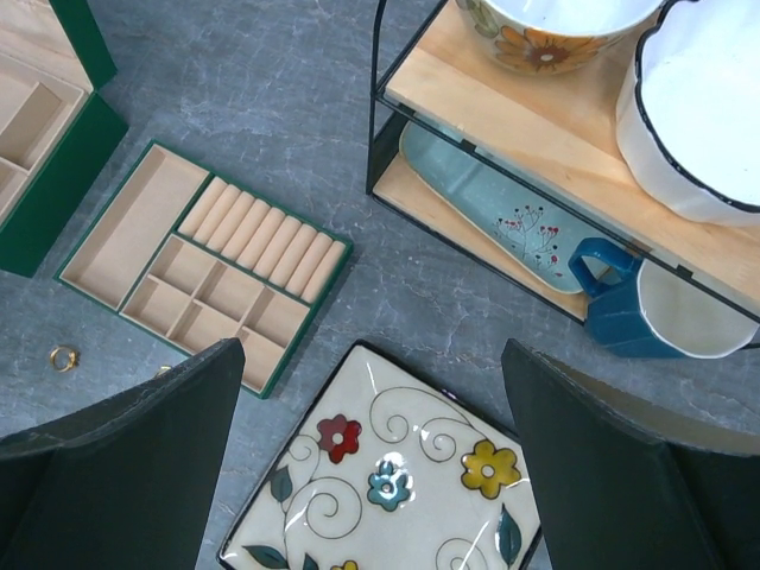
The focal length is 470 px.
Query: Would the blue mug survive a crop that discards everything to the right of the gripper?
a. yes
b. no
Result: b. no
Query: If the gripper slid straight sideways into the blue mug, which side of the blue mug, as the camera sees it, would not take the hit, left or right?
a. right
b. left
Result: a. right
